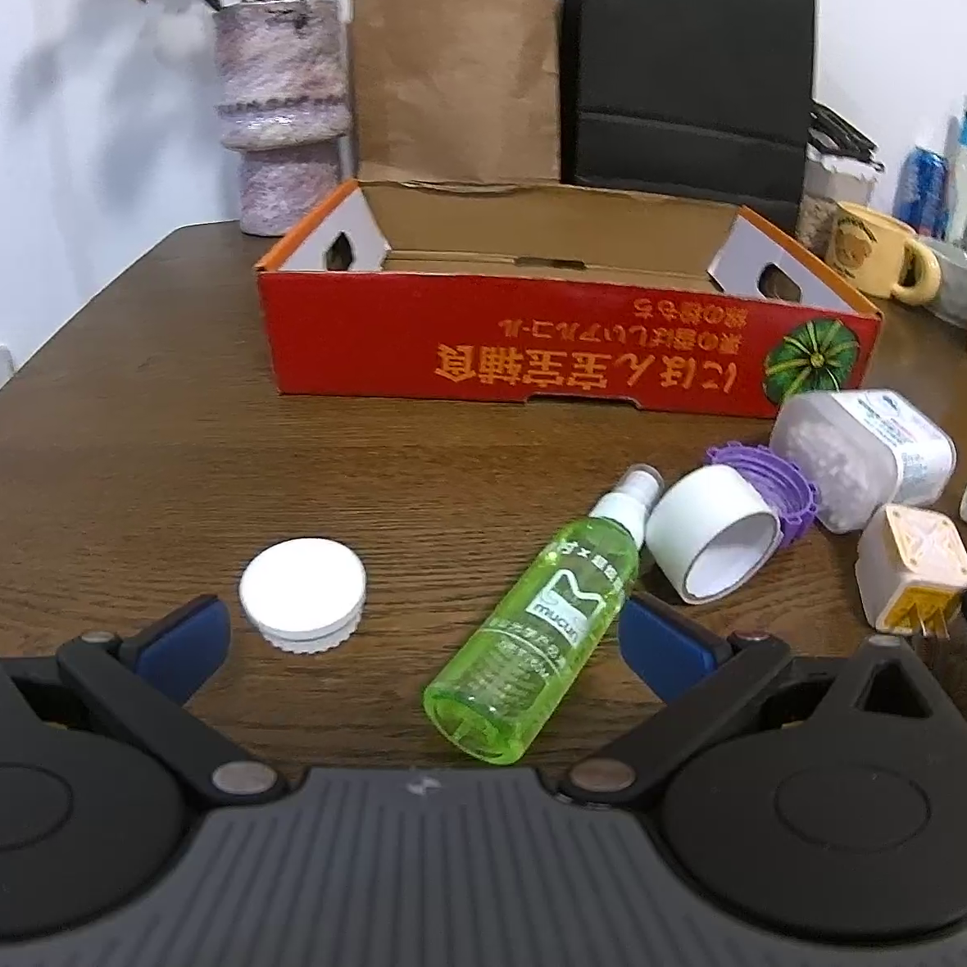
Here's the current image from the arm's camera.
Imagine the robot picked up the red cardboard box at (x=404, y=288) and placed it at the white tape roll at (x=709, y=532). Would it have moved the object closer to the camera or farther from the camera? Closer.
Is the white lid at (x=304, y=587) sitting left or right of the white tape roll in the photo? Left.
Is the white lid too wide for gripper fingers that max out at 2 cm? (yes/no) Yes.
